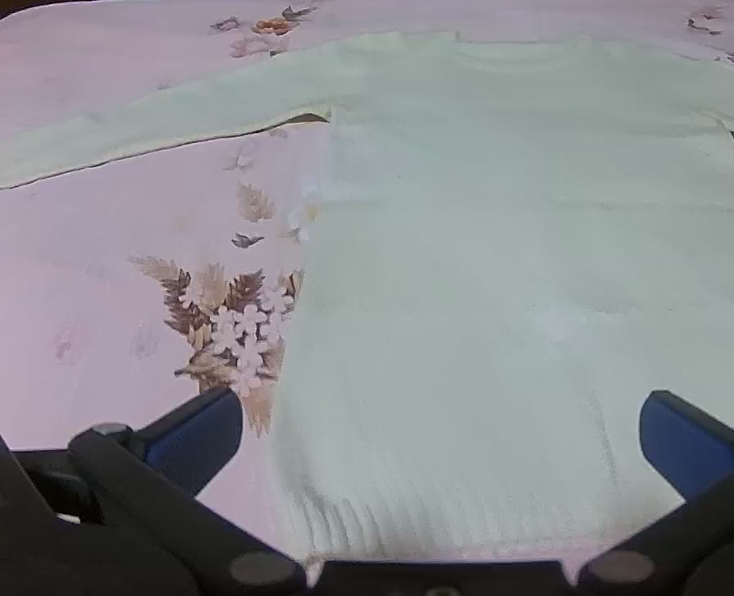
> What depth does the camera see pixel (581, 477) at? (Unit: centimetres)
30.0 cm
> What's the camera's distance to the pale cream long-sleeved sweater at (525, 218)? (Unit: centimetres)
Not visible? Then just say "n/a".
43.6 cm
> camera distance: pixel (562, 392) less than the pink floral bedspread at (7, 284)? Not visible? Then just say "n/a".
Yes
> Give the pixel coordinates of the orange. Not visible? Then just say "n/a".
n/a
